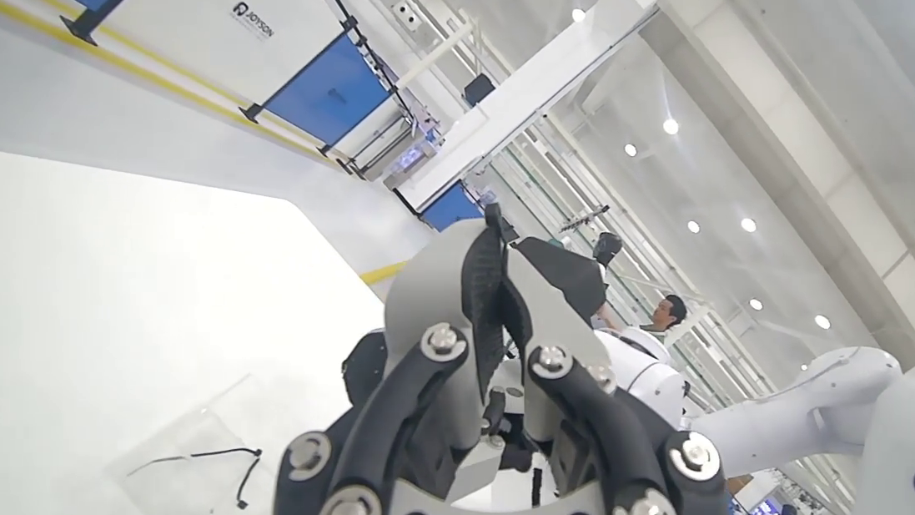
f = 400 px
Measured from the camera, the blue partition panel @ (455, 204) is 5.648 m away.
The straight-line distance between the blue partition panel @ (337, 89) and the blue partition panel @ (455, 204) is 2.405 m.
